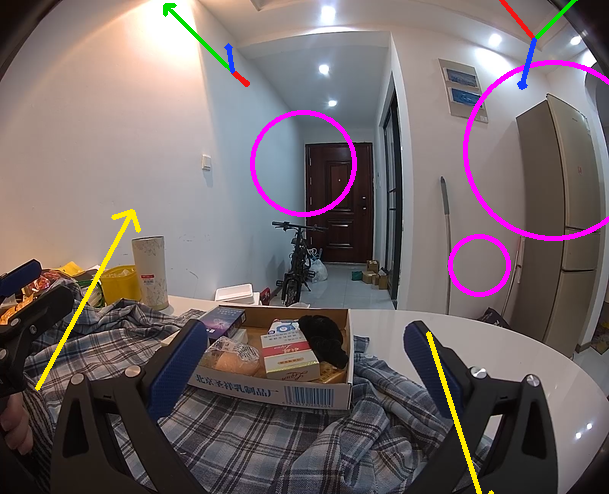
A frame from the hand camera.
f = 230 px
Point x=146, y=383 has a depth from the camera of 2.1 inches.
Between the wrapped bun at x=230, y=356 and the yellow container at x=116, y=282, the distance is 15.8 inches.
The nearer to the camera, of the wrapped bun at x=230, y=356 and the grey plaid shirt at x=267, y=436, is the grey plaid shirt.
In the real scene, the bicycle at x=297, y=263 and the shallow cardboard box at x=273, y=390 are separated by 92.2 inches, point to point.
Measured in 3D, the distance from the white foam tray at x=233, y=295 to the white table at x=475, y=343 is 53.0 inches.
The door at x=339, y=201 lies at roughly 159.6 inches from the camera.
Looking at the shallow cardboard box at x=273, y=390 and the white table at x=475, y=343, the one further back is the white table.
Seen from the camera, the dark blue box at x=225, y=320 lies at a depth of 13.1 inches.
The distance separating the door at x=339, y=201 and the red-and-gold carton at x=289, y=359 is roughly 158.1 inches.
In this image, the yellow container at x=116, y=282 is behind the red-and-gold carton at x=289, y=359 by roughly 7.1 inches.
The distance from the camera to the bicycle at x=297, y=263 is 100.3 inches.
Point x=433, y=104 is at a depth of 45.2 inches.
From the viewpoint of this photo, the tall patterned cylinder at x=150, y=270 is 17.5 inches away.
